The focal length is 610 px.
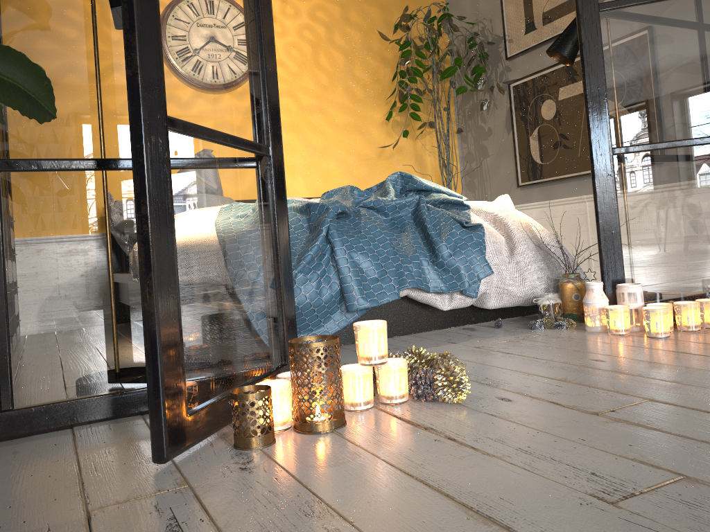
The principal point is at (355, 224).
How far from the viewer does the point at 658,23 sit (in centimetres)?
228

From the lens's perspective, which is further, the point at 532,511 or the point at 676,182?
the point at 676,182

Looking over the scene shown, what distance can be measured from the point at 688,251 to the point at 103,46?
2053 mm

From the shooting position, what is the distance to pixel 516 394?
57.1 inches

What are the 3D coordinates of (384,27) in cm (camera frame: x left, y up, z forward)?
(-24, 163, 509)

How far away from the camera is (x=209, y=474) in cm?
108

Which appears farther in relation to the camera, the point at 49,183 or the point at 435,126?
the point at 435,126

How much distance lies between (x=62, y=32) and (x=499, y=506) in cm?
144

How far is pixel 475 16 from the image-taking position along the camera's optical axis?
507 cm

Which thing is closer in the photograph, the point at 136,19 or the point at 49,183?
the point at 136,19

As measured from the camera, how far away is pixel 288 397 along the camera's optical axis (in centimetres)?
131

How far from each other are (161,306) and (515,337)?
1474 mm

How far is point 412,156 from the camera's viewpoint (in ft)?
16.8

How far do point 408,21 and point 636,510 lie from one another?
429 centimetres

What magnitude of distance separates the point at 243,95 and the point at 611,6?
60.8 inches

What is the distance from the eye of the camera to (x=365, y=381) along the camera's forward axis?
55.1 inches

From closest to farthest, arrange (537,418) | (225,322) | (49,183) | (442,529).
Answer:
1. (442,529)
2. (537,418)
3. (225,322)
4. (49,183)

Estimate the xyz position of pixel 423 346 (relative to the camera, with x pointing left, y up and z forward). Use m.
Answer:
(-0.25, -0.44, 2.21)

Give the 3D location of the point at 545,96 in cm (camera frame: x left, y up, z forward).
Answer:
(-136, 91, 439)

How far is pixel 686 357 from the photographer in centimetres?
170

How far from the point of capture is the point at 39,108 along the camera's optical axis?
3.42ft

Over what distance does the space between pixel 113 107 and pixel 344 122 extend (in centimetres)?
337

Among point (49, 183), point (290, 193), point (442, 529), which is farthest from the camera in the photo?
point (290, 193)
